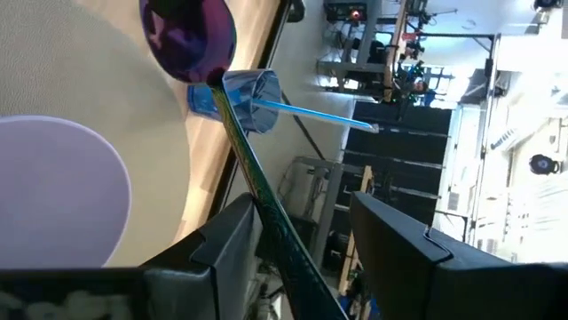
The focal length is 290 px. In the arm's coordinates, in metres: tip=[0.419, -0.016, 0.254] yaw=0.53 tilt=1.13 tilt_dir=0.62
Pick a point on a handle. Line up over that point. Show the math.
Handle: at (267, 213)
Spot straight below the gripper: (13, 145)
Offset right in the image: about -0.017 m (measured parallel to the ground, though from here the point appears right of the landing spot)
Offset up in the image: about 0.003 m
Image right, in the arm's axes = (cos(yaw), sin(yaw)) = (cos(0.53), sin(0.53)) = (0.863, 0.506)
Image up, in the arm's axes = (-sin(yaw), cos(yaw)) = (-0.506, 0.863)
Move = offset right * image right + offset up * image up = -0.017 * (0.863, 0.506) + 0.003 * (-0.506, 0.863) = (-0.016, -0.006) m
New position = tip + move = (0.419, -0.016) + (-0.016, -0.006) = (0.403, -0.022) m
Distance to move = sqrt((-0.016)^2 + (-0.006)^2) = 0.017 m
Lined up already (within 0.02 m)? 0.017 < 0.02, so yes
